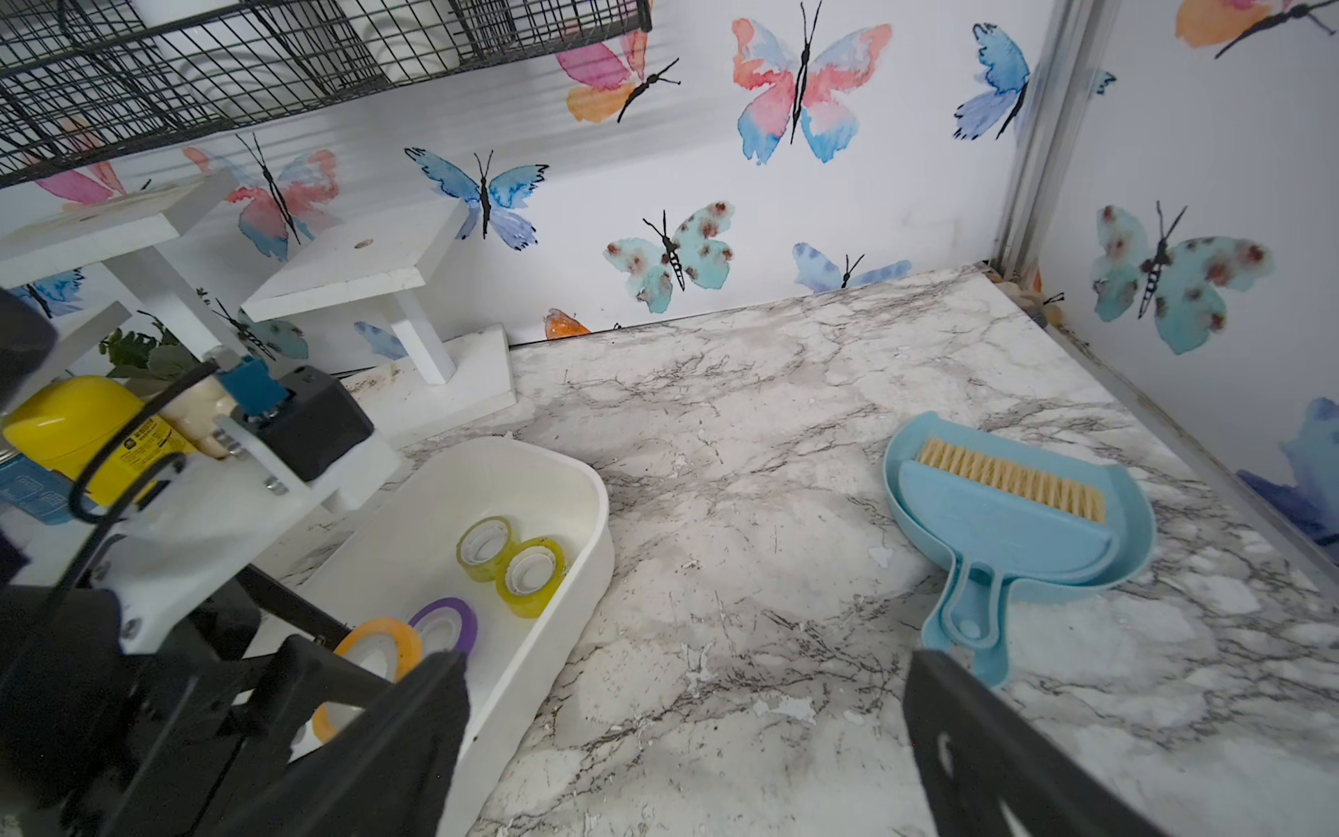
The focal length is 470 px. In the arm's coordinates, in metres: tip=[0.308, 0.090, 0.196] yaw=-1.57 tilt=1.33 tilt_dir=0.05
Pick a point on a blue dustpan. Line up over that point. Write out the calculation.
Blue dustpan: at (1011, 547)
Spot straight below the gripper: below the picture
Gap right in the picture ≈ 0.168 m
Gap up in the picture ≈ 0.123 m
Picture right, in the arm's axes = (cos(yaw), sin(yaw)) = (cos(-1.57), sin(-1.57)) = (0.001, -1.000)
Picture up, in the arm's axes = (-sin(yaw), cos(yaw)) = (1.000, 0.001)
Move = gap right × picture right + gap up × picture up = 0.168 × (0.001, -1.000) + 0.123 × (1.000, 0.001) = (0.123, -0.168) m
Goal = tip + move = (0.308, 0.090) + (0.123, -0.168) = (0.431, -0.078) m
Length of the move = √(0.123² + (-0.168)²) = 0.208 m
Lined up before moving (within 0.02 m)? 0.208 ≥ 0.02, so no
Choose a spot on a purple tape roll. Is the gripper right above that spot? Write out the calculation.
Purple tape roll: at (443, 623)
Spot straight below the gripper: below the picture
Gap right in the picture ≈ -0.190 m
Gap up in the picture ≈ 0.114 m
Picture right, in the arm's axes = (cos(yaw), sin(yaw)) = (cos(-1.57), sin(-1.57)) = (0.001, -1.000)
Picture up, in the arm's axes = (-sin(yaw), cos(yaw)) = (1.000, 0.001)
Move = gap right × picture right + gap up × picture up = -0.190 × (0.001, -1.000) + 0.114 × (1.000, 0.001) = (0.114, 0.190) m
Goal = tip + move = (0.308, 0.090) + (0.114, 0.190) = (0.422, 0.280) m
Length of the move = √(0.114² + 0.190²) = 0.222 m
Lined up (within 0.02 m)? 0.222 ≥ 0.02, so no
